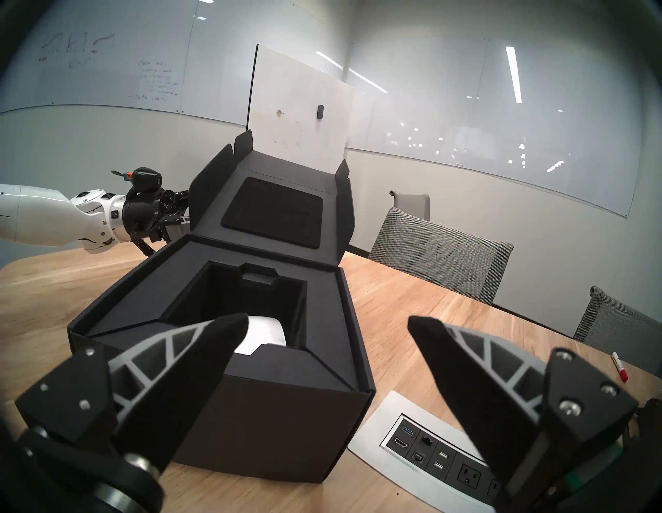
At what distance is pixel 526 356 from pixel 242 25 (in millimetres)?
2554

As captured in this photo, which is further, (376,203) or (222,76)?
(376,203)

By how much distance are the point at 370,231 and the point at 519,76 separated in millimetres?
2022

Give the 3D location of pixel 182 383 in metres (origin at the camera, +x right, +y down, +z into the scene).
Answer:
(-0.044, 0.041, 0.069)

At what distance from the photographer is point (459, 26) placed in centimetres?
190.2

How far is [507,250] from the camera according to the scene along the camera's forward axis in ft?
2.381

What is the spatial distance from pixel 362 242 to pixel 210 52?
2.308m

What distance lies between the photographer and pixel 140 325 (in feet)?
0.595

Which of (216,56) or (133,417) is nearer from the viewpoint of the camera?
(133,417)

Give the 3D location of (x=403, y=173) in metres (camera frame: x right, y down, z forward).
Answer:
(0.783, -0.780, 2.526)

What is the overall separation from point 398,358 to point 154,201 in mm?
479

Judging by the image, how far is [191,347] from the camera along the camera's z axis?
0.075 metres

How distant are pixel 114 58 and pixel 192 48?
0.563 m

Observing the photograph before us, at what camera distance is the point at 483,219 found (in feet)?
6.924

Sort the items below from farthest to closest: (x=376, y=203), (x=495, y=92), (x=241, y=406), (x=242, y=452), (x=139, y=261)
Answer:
(x=376, y=203) → (x=495, y=92) → (x=139, y=261) → (x=242, y=452) → (x=241, y=406)

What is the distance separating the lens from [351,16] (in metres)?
2.438

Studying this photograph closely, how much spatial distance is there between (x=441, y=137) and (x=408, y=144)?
0.325 meters

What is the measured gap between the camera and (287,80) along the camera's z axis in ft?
6.278

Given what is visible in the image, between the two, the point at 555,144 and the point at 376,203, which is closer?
the point at 555,144

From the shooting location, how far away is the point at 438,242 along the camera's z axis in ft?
2.801

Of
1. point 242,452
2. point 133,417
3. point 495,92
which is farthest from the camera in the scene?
point 495,92

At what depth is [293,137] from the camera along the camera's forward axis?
2.168m

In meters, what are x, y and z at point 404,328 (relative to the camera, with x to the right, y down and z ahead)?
(0.163, 0.167, 0.517)
